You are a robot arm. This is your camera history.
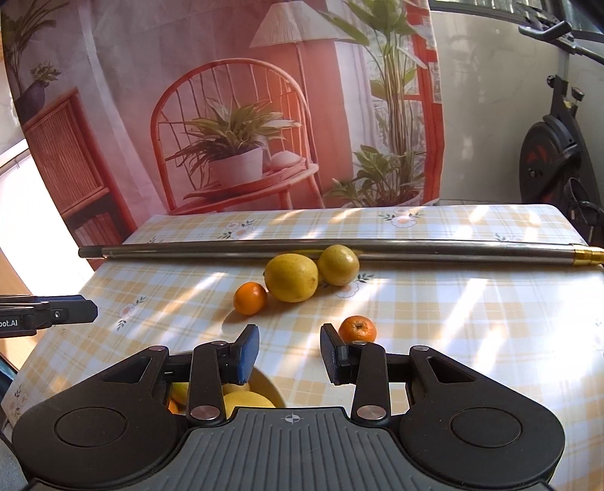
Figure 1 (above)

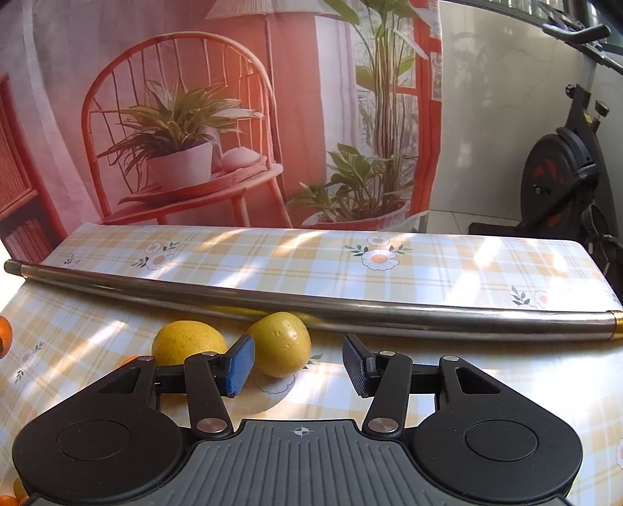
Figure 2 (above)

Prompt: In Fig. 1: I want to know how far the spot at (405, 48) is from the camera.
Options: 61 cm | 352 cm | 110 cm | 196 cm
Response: 61 cm

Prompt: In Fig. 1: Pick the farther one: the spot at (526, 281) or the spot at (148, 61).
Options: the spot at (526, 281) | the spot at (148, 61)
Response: the spot at (148, 61)

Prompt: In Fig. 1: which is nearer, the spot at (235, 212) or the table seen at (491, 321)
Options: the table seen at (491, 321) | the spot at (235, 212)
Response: the table seen at (491, 321)

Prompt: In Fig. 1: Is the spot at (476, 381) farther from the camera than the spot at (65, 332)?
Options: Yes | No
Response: No

